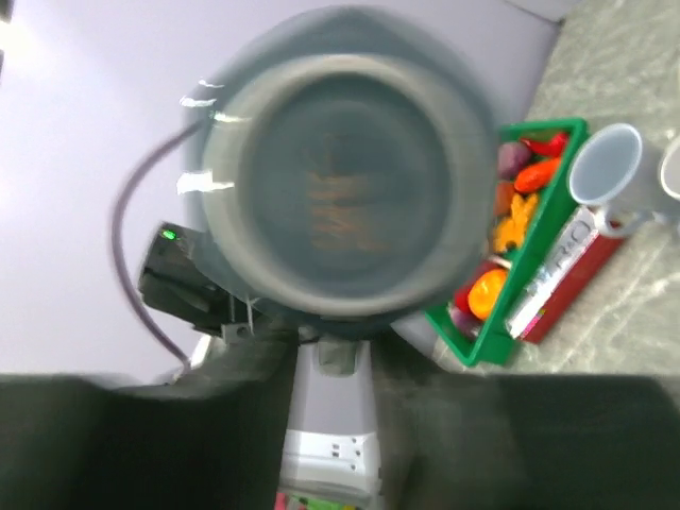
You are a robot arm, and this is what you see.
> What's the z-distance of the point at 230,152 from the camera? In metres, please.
0.083 metres.
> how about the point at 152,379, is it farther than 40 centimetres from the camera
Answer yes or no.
Yes.
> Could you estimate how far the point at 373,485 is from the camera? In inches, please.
20.9 inches.
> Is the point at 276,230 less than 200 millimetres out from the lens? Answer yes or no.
Yes.
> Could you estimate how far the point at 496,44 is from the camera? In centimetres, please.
79.1 centimetres.
